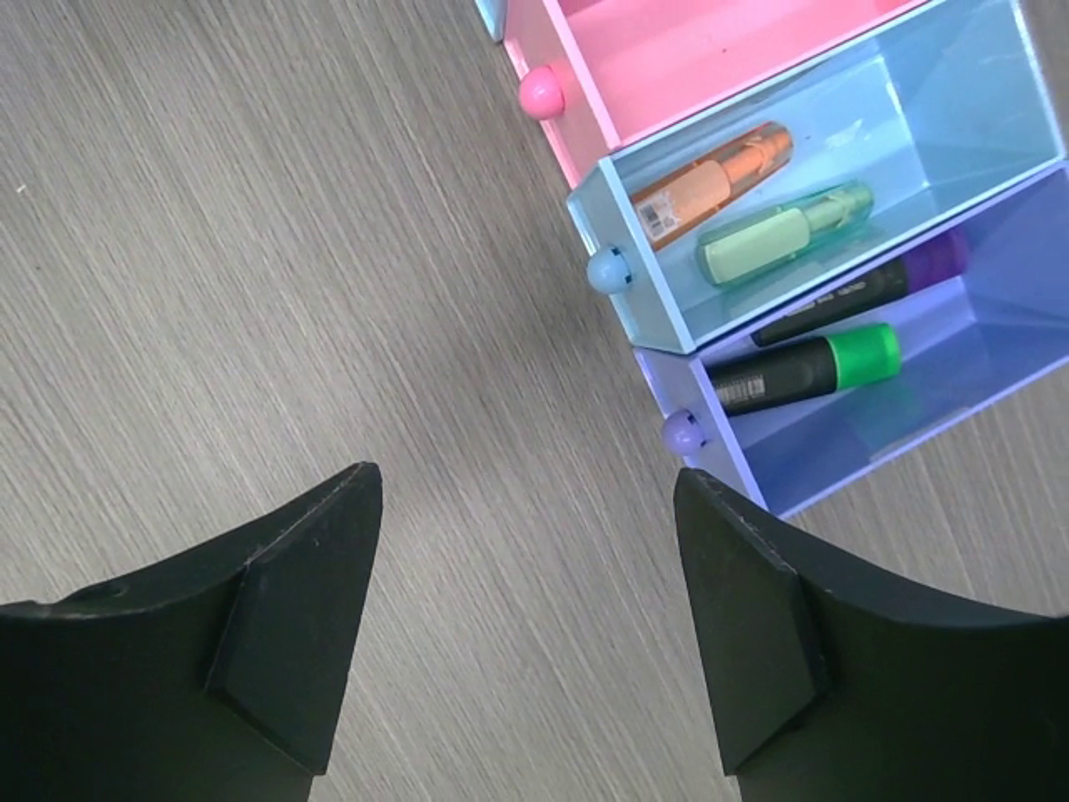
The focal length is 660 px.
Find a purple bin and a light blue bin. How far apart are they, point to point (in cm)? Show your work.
Purple bin: pixel (981, 333), depth: about 31.1 cm
Light blue bin: pixel (929, 109), depth: about 29.0 cm
Gap in the image plane: about 10.5 cm
Depth gap = 31.1 - 29.0 = 2.1 cm
Distance = sqrt(gap in the image plane^2 + depth gap^2) = sqrt(10.5^2 + 2.1^2) = 10.7 cm
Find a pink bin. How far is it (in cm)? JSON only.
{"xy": [613, 71], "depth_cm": 28.7}
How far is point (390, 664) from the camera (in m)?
0.31
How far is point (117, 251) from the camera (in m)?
0.28
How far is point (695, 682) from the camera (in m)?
0.33
